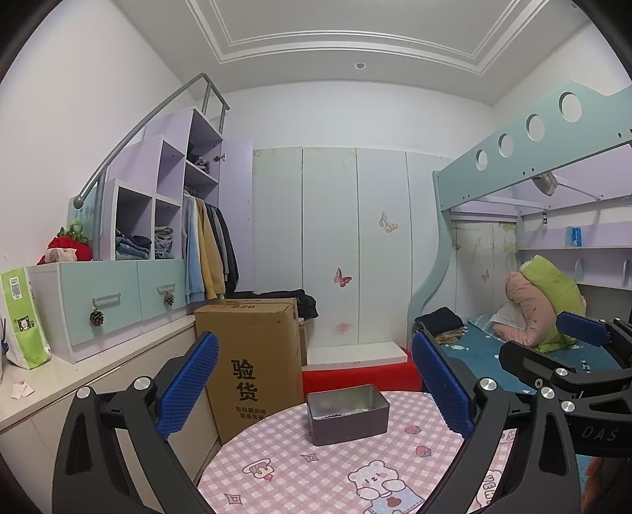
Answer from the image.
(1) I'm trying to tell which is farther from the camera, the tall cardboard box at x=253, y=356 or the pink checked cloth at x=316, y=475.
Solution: tall cardboard box
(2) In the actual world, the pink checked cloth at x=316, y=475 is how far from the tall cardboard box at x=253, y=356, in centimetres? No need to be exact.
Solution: 77
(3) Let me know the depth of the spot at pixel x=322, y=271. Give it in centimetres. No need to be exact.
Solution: 173
